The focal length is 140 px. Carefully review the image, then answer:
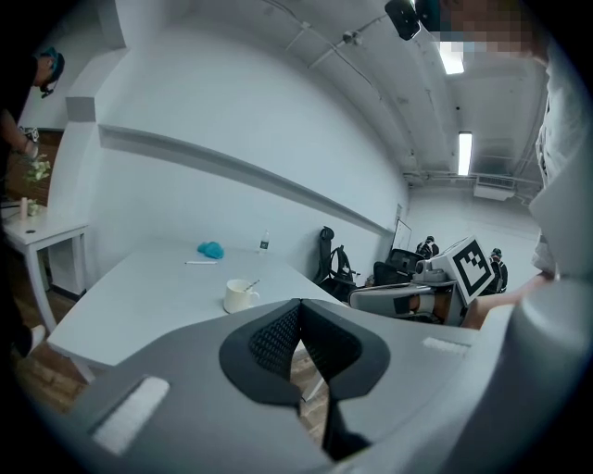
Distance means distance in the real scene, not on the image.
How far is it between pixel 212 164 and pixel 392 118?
102.44 inches

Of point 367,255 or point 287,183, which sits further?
point 367,255

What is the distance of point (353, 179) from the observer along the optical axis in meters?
1.81

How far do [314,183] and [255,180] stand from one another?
0.62m

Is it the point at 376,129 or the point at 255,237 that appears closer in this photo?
the point at 255,237

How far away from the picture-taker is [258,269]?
2.676 ft

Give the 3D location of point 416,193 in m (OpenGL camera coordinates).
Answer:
(3.427, 1.198, -3.258)

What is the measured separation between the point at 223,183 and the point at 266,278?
89.0cm

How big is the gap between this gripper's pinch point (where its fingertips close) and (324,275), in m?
1.57

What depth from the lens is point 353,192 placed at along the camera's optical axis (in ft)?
6.08

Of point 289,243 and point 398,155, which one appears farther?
point 398,155

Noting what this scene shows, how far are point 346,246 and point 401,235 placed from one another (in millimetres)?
1639

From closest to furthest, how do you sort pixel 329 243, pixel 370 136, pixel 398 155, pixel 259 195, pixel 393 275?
1. pixel 393 275
2. pixel 259 195
3. pixel 329 243
4. pixel 370 136
5. pixel 398 155

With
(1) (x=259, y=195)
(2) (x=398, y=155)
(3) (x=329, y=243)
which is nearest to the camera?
(1) (x=259, y=195)

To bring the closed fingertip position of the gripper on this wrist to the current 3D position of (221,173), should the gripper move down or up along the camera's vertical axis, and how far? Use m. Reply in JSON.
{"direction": "up", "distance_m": 0.580}

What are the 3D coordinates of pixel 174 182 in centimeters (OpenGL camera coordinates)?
(-97.3, 41.4, -85.5)

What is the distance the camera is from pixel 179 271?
0.49 m

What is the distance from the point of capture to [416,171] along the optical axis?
8.567 feet

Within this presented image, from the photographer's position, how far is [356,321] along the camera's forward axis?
0.225ft

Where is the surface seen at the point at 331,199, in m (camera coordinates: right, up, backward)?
(0.398, 0.430, -1.627)

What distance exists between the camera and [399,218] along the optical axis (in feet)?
10.26

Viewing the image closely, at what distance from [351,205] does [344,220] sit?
0.27 meters

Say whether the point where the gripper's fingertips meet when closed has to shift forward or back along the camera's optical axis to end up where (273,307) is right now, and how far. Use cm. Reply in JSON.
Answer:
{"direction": "back", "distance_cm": 2.1}

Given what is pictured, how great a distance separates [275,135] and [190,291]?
4.357 feet

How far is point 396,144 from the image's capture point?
2111 mm

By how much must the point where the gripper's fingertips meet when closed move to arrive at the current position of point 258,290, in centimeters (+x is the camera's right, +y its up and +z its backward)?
(-18.1, -19.1, -47.5)

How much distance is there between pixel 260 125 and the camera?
3.337 ft
